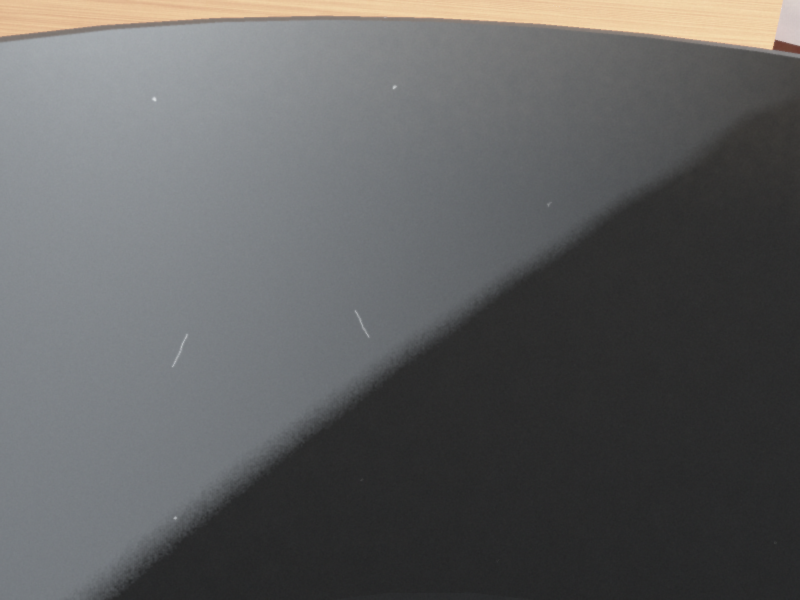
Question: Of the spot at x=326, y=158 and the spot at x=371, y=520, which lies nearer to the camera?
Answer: spot at x=326, y=158

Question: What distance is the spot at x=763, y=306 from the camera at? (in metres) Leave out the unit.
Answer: 0.189

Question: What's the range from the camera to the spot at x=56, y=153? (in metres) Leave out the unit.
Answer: 0.157

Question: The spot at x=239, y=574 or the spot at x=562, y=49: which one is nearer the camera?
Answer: spot at x=562, y=49

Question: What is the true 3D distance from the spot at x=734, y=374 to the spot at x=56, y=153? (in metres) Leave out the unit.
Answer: 0.117

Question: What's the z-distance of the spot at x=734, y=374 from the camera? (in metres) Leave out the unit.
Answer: 0.195

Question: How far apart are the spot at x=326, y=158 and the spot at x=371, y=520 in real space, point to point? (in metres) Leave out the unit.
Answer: 0.072

